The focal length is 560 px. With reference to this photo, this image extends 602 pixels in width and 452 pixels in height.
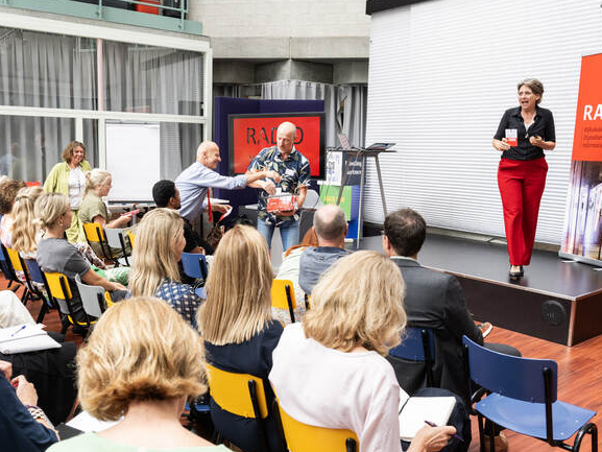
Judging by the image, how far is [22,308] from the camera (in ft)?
9.84

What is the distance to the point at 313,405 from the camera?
1550 mm

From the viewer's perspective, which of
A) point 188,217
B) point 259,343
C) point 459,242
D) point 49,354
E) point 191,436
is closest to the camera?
point 191,436

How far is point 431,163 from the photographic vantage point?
7.74 metres

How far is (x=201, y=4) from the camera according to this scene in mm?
9186

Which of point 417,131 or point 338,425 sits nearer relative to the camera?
point 338,425

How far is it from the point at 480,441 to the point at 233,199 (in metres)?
6.03

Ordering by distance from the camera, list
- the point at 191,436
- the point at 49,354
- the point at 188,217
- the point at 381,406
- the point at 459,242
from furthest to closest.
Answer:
1. the point at 459,242
2. the point at 188,217
3. the point at 49,354
4. the point at 381,406
5. the point at 191,436

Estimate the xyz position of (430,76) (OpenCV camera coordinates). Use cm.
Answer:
(172, -200, 767)

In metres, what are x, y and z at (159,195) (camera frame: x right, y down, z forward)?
(-1.14, -0.24, 4.39)

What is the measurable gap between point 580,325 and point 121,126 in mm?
6303

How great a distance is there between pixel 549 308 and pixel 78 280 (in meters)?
3.52

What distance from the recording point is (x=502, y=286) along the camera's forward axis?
4.83 m

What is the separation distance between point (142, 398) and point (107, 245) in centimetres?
453

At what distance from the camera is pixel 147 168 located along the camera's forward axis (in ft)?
26.9

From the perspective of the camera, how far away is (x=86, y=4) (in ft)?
24.9

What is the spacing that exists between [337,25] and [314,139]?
7.54 feet

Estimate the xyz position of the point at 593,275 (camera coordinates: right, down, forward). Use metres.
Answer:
(2.61, 0.44, 5.24)

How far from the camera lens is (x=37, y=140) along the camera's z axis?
24.5ft

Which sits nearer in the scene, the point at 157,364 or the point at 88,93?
the point at 157,364

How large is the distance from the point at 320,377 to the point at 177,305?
1118 millimetres

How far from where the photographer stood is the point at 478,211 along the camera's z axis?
7.29 meters

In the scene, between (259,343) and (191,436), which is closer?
(191,436)
